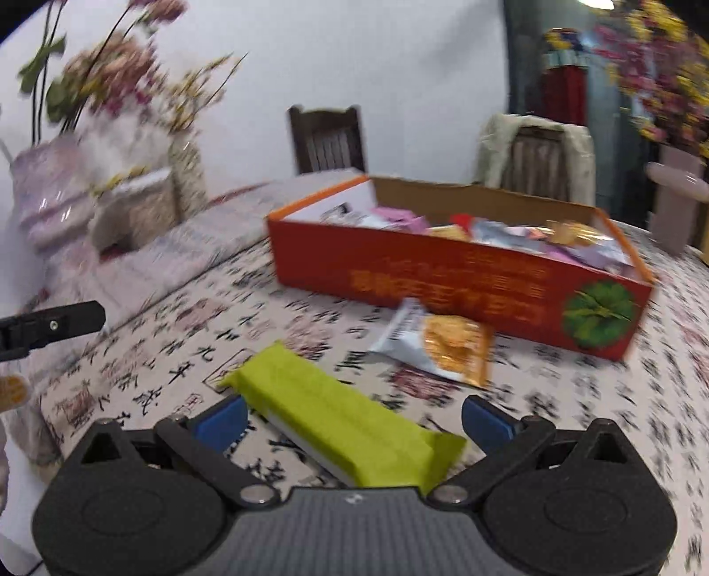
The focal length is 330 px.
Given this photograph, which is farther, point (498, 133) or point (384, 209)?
point (498, 133)

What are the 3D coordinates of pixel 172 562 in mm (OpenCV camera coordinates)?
(-28, 37, 34)

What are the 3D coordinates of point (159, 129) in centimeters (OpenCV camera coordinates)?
(-42.9, -41.8, 53.8)

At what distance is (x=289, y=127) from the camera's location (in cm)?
91.7

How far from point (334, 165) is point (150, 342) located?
1.051 metres

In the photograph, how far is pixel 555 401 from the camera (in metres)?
0.179

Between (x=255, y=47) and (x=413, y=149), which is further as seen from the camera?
(x=413, y=149)

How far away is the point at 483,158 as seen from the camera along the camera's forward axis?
4.104ft

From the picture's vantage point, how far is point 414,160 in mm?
1812

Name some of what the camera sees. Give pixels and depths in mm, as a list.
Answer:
- lime-green snack packet [341, 426]: 152 mm
- red cardboard box [452, 288]: 236 mm
- calligraphy-print tablecloth [186, 337]: 261 mm
- white-and-orange cracker packet [443, 350]: 213 mm

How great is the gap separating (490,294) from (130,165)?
27.69 inches

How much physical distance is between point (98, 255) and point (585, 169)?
157.0 cm

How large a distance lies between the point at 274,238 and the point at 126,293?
21.5 centimetres

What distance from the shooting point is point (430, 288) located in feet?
0.803

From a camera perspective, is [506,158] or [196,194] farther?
[506,158]

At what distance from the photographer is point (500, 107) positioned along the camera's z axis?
4.997ft

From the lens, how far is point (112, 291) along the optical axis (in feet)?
1.122

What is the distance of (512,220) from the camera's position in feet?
1.262
